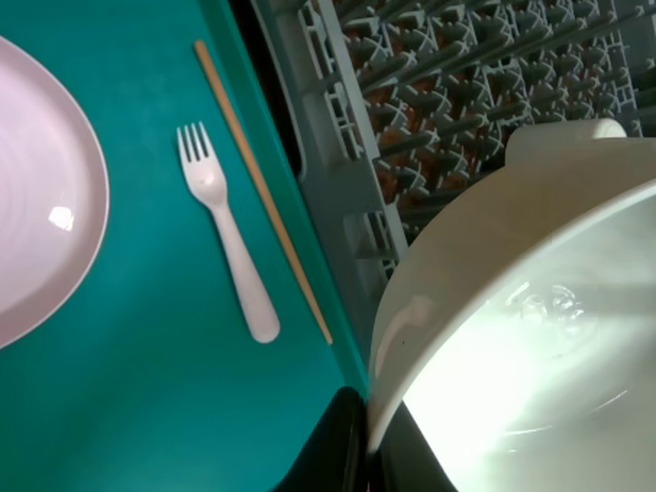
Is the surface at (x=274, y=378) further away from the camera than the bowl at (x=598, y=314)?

Yes

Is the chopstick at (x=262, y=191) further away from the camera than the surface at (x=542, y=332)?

Yes

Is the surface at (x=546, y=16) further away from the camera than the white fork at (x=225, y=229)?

Yes

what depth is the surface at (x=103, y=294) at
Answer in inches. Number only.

12.0

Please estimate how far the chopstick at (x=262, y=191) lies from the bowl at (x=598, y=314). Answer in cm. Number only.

26.2

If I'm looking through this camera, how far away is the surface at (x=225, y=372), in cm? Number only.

33.9

